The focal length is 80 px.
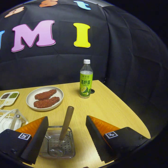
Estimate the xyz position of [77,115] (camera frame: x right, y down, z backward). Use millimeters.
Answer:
(-17, 129, -254)

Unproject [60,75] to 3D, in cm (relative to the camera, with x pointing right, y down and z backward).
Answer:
(-17.7, -8.1, -56.7)

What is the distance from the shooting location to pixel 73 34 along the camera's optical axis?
1.548 feet

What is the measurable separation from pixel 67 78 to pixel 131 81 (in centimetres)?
55.6

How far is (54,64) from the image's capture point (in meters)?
0.51

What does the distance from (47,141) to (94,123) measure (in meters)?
0.15

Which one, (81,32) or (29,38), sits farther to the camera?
(81,32)

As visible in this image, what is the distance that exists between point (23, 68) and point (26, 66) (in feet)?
0.09

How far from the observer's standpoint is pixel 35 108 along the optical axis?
0.26 metres

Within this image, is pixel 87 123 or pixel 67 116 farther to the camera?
pixel 87 123

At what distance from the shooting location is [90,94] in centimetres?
35.0

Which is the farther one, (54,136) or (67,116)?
(54,136)

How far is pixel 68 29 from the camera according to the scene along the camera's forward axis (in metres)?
0.44

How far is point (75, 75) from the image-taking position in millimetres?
626

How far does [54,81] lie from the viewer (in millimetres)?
563

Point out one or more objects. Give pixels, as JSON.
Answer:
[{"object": "spoon", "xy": [62, 132]}, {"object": "basket", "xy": [58, 146]}]

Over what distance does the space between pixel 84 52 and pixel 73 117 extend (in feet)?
1.78

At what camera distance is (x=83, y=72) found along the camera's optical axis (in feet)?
0.98
